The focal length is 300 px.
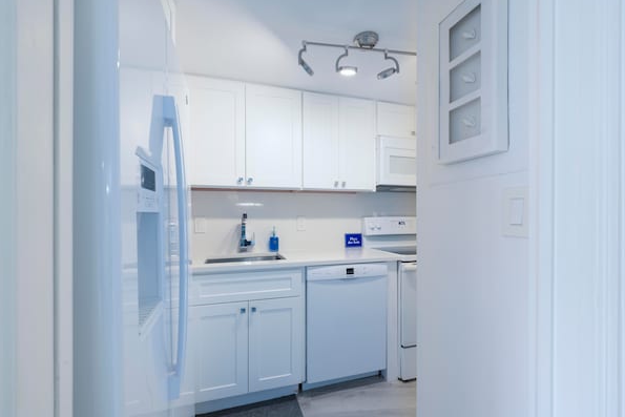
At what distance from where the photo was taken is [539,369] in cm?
61

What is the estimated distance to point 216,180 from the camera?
216 centimetres

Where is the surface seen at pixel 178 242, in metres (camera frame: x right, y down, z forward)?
(-0.39, 0.10, 0.88)

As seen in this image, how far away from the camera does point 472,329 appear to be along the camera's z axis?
94cm

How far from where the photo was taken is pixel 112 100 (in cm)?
42

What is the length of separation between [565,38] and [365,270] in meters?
1.79

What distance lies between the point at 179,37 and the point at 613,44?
1.84 metres

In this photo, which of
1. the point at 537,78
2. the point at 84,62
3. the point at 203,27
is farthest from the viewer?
the point at 203,27

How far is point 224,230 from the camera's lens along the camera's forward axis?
242 cm

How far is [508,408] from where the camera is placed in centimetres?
79

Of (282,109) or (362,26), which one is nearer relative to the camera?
(362,26)

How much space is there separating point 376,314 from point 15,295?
2.19m

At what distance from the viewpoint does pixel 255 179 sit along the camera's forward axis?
2.25 m

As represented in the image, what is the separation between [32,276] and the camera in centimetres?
28

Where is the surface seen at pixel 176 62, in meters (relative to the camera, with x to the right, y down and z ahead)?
(-0.41, -0.44, 0.91)

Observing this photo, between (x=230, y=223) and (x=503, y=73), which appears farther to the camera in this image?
(x=230, y=223)

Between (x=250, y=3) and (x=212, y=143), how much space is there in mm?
957

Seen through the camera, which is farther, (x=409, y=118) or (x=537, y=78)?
(x=409, y=118)

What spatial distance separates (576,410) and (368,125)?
2.30m

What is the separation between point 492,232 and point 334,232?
6.27ft

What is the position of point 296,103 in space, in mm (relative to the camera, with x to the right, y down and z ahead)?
(-122, -810, 2355)

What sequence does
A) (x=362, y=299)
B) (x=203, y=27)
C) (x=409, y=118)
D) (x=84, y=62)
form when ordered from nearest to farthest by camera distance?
(x=84, y=62), (x=203, y=27), (x=362, y=299), (x=409, y=118)

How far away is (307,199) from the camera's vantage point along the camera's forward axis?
2.67 m
